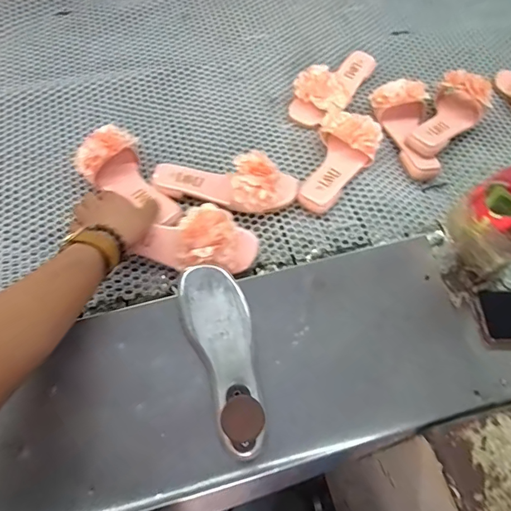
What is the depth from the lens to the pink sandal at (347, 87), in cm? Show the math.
Edges: (290, 117), (376, 63)
Actual size across the line of sight ≈ 19.9 cm
Size in the image = sqrt((376 - 290)^2 + (117 - 63)^2) = 102 px
Focal length ≈ 430 px
Distance = focal length * actual size / size in the image = 430 * 19.9 / 102 = 83.9 cm
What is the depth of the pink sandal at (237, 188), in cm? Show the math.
Edges: (151, 181), (299, 182)
Actual size across the line of sight ≈ 24.4 cm
Size in the image = sqrt((299 - 151)^2 + (182 - 181)^2) = 148 px
Distance = focal length * actual size / size in the image = 430 * 24.4 / 148 = 70.9 cm
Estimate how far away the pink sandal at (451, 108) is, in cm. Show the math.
Edges: (477, 74), (427, 158)
Actual size across the line of sight ≈ 17.9 cm
Size in the image = sqrt((477 - 427)^2 + (158 - 74)^2) = 98 px
Distance = focal length * actual size / size in the image = 430 * 17.9 / 98 = 78.5 cm
